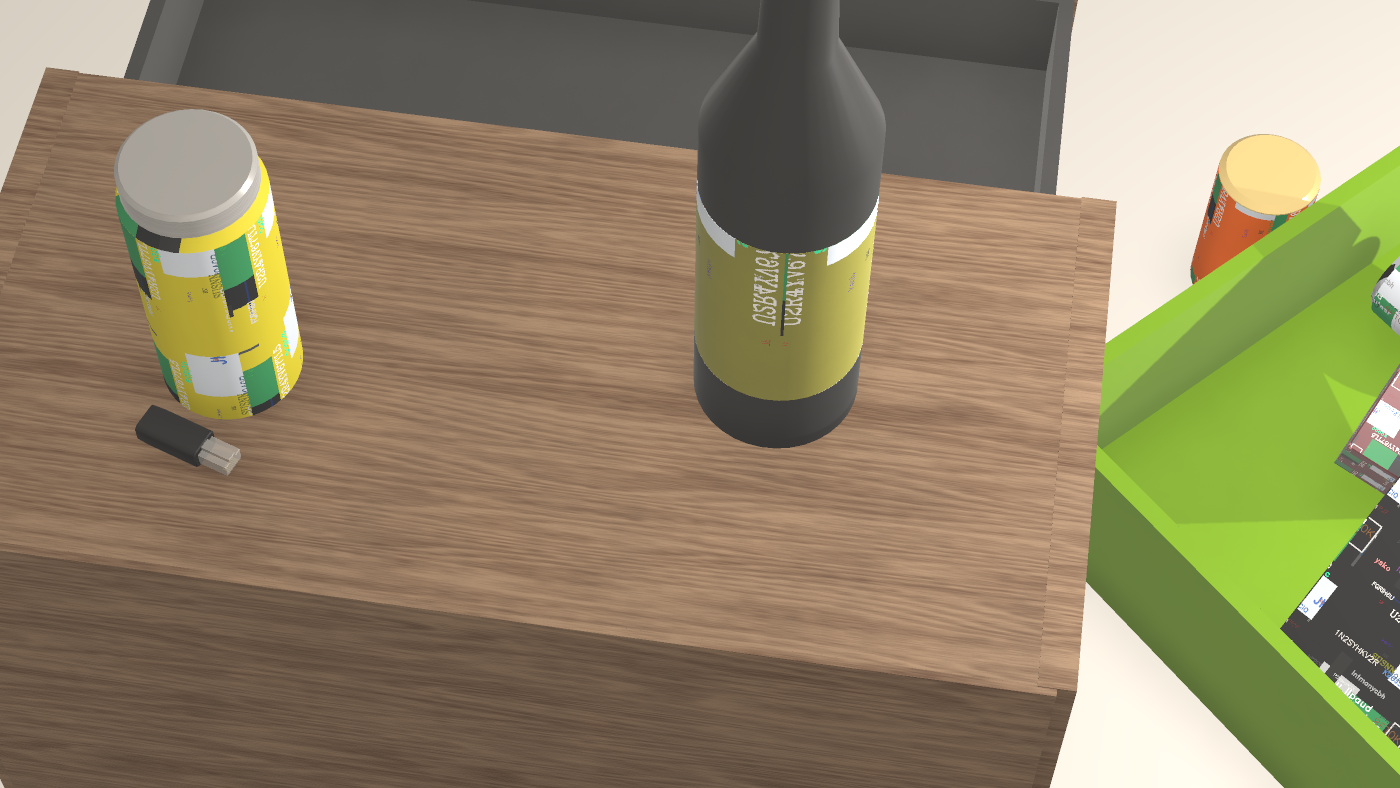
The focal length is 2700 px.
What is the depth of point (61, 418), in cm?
123.1
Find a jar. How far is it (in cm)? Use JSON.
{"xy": [209, 262], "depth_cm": 112.5}
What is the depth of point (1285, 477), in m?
1.763
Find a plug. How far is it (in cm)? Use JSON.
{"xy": [186, 440], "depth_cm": 121.2}
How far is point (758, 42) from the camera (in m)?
1.043
